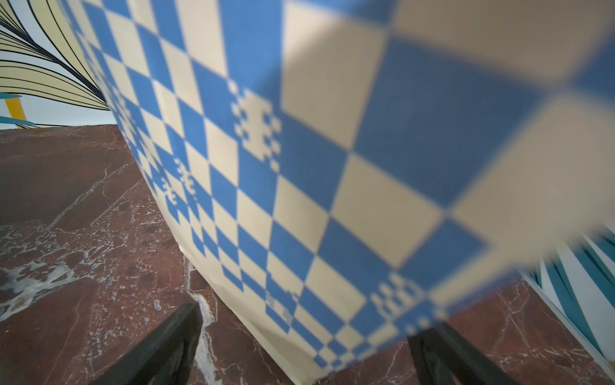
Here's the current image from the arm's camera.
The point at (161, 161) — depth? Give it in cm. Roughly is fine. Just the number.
10
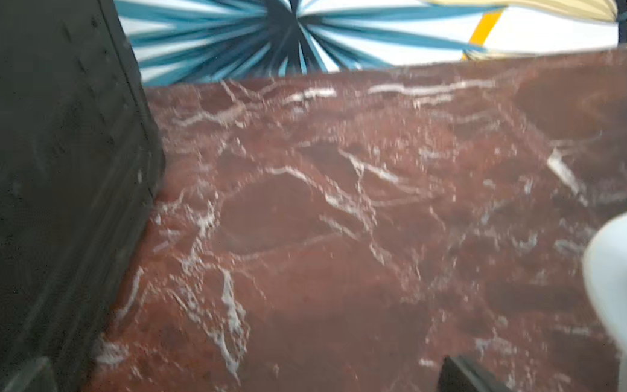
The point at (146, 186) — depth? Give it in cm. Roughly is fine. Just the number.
29
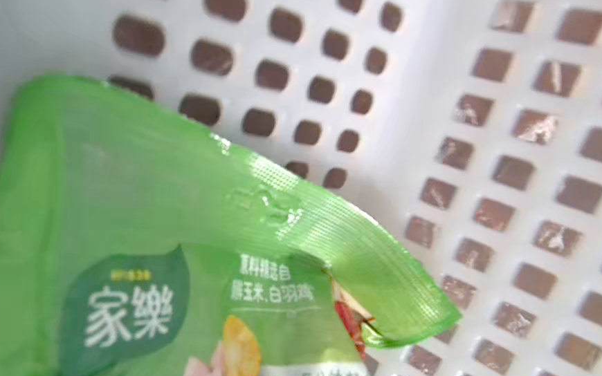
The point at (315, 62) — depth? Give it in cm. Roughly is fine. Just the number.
11
